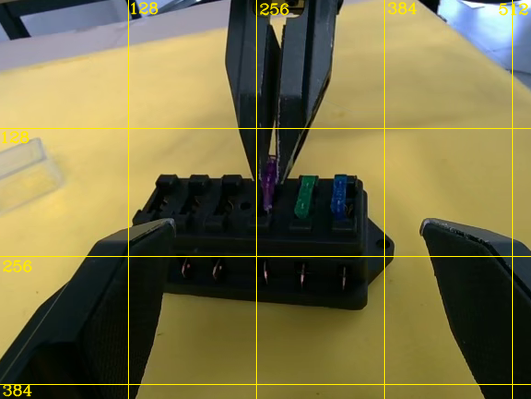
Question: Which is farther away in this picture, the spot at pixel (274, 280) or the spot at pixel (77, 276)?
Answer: The spot at pixel (274, 280)

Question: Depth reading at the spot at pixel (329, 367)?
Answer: Roughly 12 centimeters

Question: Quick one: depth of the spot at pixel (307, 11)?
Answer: Roughly 12 centimeters

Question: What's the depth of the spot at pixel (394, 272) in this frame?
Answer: Roughly 14 centimeters

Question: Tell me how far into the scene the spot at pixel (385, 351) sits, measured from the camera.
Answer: Roughly 12 centimeters

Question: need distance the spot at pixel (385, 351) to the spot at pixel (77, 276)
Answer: Roughly 10 centimeters

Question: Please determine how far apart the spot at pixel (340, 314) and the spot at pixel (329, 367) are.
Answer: Roughly 2 centimeters

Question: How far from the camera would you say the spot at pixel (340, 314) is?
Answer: Roughly 14 centimeters

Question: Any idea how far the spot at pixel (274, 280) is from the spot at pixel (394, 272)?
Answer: Roughly 5 centimeters

